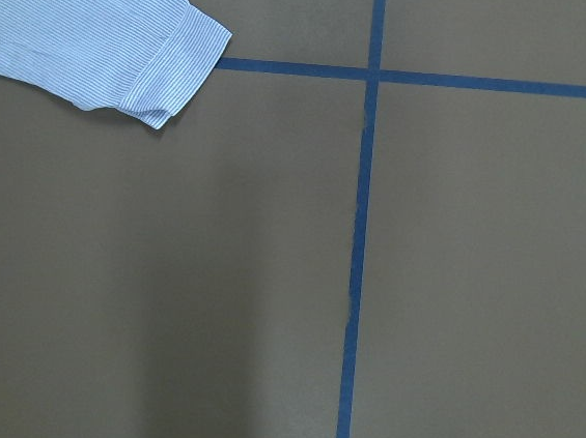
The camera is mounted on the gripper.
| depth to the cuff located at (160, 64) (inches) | 15.4 |
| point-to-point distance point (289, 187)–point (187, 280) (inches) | 4.4 |
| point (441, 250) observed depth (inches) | 15.1 |
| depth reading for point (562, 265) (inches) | 15.0 |
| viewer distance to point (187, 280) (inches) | 15.2 |
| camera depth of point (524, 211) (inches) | 15.1 |
